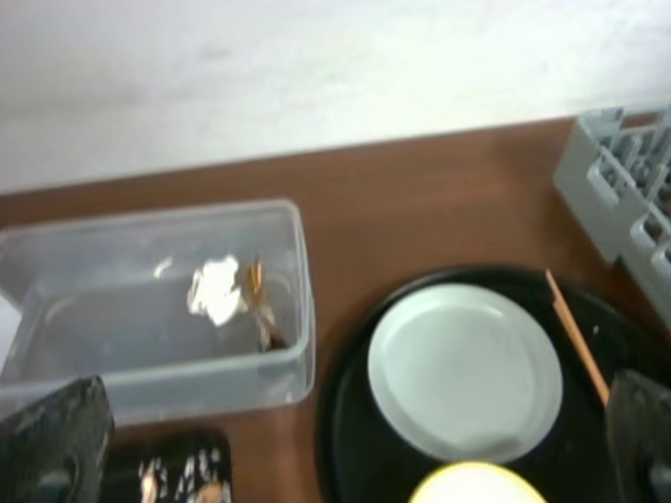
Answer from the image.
For the fingertips to be even with the yellow bowl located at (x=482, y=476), the arm must advance 206 mm.
For alignment with the yellow bowl, the direction of travel is right.
The left/right displacement of the round tray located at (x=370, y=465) relative to the tool tip is 7 mm to the right.
